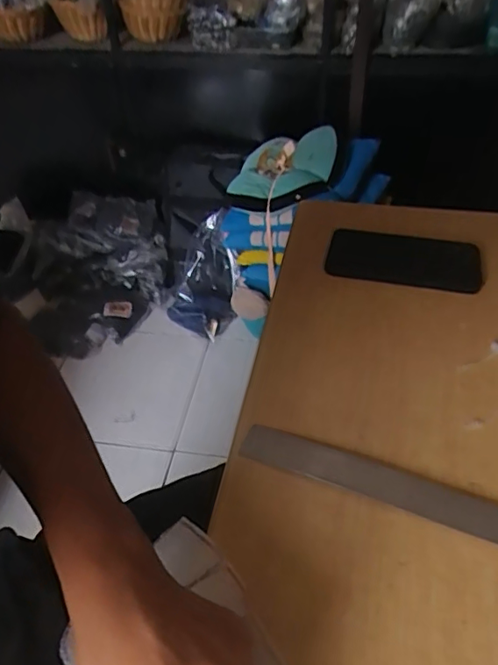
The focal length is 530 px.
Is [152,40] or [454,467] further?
[152,40]

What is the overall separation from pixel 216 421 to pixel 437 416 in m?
1.079

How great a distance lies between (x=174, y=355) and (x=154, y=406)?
0.169m

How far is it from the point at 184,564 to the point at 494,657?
185 mm

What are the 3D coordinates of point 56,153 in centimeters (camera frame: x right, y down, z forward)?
(-58.0, -53.8, 159.4)

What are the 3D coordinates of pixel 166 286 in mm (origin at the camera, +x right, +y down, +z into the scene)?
(-254, -141, 1620)

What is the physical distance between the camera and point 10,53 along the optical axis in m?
1.420

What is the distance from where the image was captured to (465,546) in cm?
34.2

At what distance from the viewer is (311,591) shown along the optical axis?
1.070 ft

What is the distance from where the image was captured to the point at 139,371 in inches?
61.44

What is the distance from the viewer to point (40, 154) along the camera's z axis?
5.227 ft

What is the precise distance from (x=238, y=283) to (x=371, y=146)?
1.582 ft

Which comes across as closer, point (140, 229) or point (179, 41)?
point (179, 41)

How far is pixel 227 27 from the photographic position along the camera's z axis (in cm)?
125.6

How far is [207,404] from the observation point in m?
1.485

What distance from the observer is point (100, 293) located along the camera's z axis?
5.563 feet

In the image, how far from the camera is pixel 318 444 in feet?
1.321

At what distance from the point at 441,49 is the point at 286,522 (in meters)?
1.306

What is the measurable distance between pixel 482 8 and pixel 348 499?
4.421 ft

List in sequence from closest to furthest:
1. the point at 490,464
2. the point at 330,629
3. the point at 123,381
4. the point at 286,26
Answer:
the point at 330,629, the point at 490,464, the point at 286,26, the point at 123,381

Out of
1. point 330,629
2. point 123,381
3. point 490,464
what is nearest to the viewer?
point 330,629

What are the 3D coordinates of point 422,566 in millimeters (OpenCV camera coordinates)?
(110, 148, 336)
